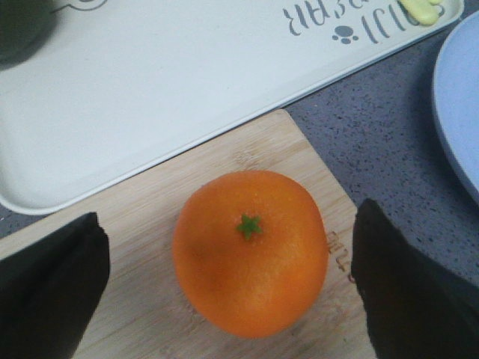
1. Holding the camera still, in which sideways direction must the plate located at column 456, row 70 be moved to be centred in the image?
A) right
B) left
B) left
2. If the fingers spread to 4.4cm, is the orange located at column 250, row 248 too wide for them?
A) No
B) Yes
B) Yes
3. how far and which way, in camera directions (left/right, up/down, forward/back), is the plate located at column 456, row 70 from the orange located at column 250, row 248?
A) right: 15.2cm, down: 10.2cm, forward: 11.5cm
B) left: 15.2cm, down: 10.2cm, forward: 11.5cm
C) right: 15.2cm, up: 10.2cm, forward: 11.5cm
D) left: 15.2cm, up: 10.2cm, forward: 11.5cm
C) right: 15.2cm, up: 10.2cm, forward: 11.5cm
